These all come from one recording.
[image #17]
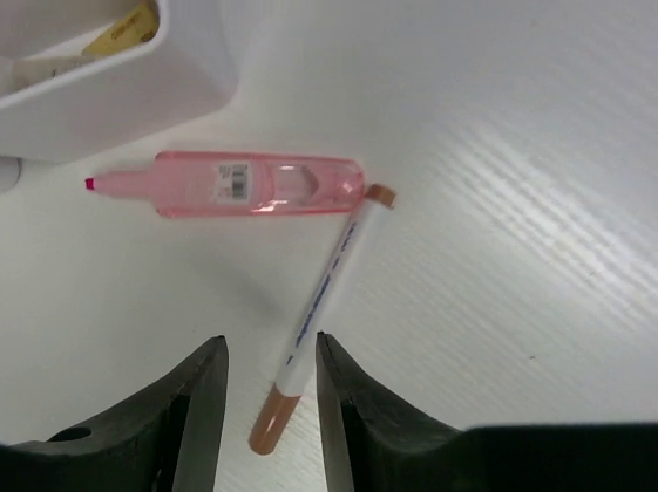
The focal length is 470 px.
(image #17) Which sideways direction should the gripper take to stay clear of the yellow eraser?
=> right
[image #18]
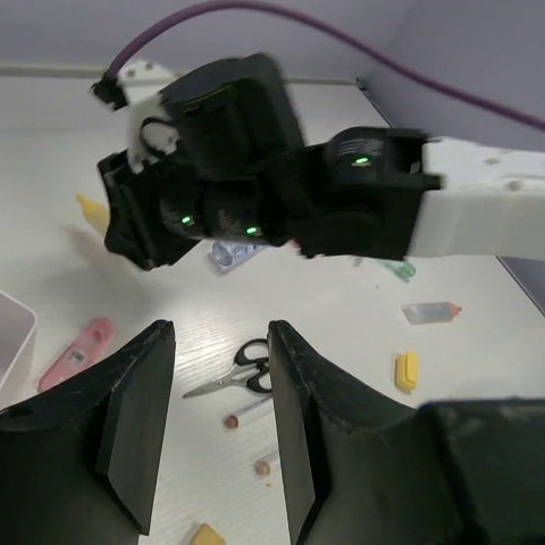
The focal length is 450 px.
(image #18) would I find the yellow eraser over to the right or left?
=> right
